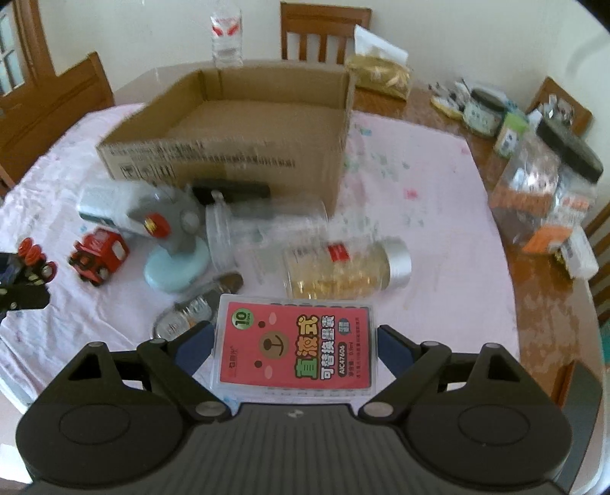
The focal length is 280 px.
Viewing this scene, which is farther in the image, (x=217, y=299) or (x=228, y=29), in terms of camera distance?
(x=228, y=29)

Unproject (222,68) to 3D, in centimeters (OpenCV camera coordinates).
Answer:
(-11.5, -30.3, 35.8)

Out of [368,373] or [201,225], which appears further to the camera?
[201,225]

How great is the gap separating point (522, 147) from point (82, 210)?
1.484ft

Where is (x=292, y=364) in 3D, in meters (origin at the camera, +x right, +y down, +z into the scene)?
(-0.002, 0.048, 0.126)

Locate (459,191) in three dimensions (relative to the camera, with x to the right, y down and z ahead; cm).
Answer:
(20.3, -8.6, 30.1)

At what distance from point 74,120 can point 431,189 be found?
778 millimetres

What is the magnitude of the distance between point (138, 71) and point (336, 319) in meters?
1.760

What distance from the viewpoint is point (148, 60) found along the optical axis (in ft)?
3.615

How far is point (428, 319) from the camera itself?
0.208m

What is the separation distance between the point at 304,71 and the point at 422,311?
14.27 inches

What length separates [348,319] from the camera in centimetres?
13.8

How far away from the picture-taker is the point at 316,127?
13.52 inches

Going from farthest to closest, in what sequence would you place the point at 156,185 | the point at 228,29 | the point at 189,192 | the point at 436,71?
1. the point at 436,71
2. the point at 228,29
3. the point at 156,185
4. the point at 189,192

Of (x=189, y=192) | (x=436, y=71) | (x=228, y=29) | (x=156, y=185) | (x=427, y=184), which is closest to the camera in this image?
(x=189, y=192)

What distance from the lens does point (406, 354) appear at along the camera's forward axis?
0.102 m

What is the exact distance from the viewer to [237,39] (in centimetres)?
42.7

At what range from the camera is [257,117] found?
35.8 cm

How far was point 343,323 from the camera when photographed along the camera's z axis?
13.7 centimetres

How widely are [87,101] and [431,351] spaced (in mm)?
824

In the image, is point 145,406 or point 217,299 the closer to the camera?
point 145,406

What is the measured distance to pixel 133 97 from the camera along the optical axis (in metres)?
0.482

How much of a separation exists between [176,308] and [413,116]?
46.5cm
